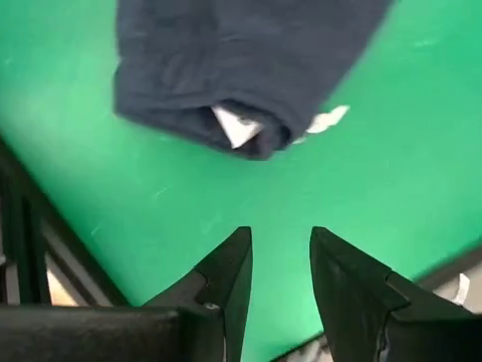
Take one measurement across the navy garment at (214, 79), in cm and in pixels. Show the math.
Actual size ≈ 12.6 cm
Opposite edges: (115, 79), (340, 79)
Size in pixels = 340 - 115 = 225 px
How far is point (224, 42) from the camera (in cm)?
16.6
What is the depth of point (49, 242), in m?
0.21
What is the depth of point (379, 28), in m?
0.21
